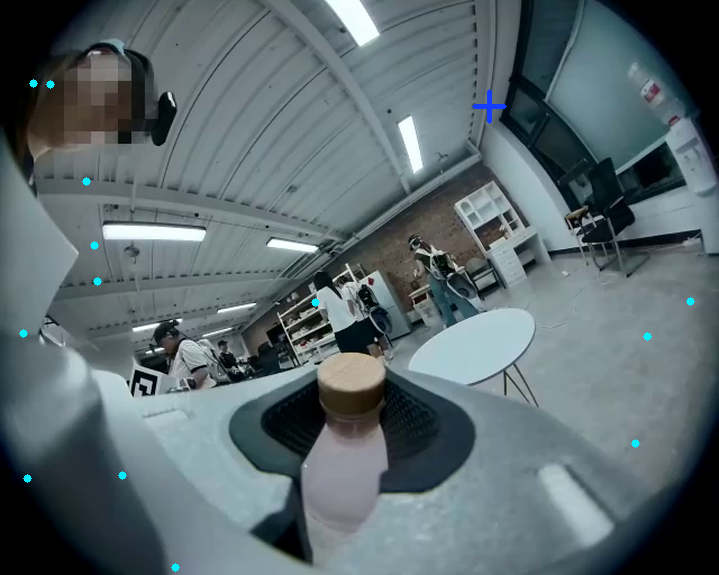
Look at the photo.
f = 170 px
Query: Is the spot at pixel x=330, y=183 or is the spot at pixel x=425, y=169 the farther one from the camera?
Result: the spot at pixel x=425, y=169
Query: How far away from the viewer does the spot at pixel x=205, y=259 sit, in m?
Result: approx. 2.54 m
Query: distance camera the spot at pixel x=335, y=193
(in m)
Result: approx. 2.87 m
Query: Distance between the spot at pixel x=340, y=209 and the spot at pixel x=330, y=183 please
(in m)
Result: approx. 0.85 m
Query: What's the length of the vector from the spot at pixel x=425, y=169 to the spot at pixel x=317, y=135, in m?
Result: approx. 2.64 m
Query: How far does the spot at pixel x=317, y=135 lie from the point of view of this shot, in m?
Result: approx. 1.64 m
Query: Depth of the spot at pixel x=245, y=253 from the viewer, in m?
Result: approx. 3.10 m
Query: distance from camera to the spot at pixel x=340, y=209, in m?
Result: approx. 3.41 m
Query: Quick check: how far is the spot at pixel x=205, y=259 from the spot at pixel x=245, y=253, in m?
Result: approx. 0.80 m
